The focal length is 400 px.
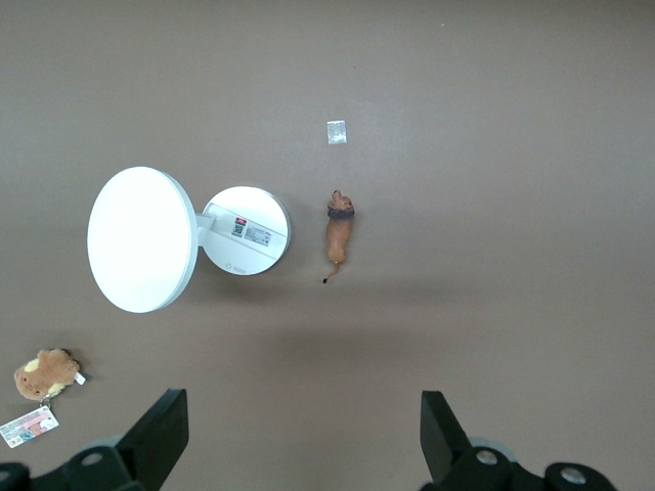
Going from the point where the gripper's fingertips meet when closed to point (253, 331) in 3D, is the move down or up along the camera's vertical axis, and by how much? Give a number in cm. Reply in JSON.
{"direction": "down", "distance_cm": 5.5}

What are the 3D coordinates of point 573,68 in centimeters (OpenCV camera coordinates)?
(31.4, -23.5, 50.8)

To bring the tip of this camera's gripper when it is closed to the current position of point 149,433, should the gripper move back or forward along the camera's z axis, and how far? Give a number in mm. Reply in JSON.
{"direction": "back", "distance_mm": 45}

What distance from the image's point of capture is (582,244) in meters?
0.536

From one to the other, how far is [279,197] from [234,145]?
93 mm

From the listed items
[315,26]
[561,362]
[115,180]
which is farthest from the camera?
[561,362]

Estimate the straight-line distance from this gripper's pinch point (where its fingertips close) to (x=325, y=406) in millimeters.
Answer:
447

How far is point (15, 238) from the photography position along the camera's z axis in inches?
22.20

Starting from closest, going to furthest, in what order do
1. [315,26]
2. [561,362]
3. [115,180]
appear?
1. [115,180]
2. [315,26]
3. [561,362]

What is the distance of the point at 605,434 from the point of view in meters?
0.568

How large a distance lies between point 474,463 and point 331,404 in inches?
19.98

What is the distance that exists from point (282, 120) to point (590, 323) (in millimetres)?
508

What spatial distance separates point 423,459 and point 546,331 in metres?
0.258

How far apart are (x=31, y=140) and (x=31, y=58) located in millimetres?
108

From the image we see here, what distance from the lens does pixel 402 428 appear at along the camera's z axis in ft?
1.897

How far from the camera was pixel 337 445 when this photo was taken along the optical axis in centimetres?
58.6

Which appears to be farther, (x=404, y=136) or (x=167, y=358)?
(x=167, y=358)

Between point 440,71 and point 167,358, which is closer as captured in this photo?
point 440,71

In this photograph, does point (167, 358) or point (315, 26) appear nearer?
point (315, 26)

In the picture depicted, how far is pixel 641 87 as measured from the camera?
508 millimetres

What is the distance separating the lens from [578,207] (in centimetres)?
53.0

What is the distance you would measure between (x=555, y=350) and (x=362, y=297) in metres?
0.282

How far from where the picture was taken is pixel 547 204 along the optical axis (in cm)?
53.1

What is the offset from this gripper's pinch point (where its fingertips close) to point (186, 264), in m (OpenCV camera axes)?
(-0.098, -0.051, 0.135)

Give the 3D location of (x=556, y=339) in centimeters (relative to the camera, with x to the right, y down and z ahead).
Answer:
(31.7, 12.5, 55.3)

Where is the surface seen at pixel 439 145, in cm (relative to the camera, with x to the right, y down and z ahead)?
(14.5, -13.9, 52.6)

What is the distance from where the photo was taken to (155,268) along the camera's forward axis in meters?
0.312
